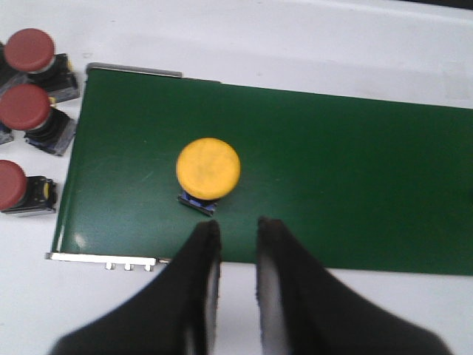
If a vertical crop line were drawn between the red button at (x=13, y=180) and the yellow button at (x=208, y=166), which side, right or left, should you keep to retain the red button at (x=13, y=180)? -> left
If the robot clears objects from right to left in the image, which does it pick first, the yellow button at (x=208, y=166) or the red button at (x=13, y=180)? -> the yellow button
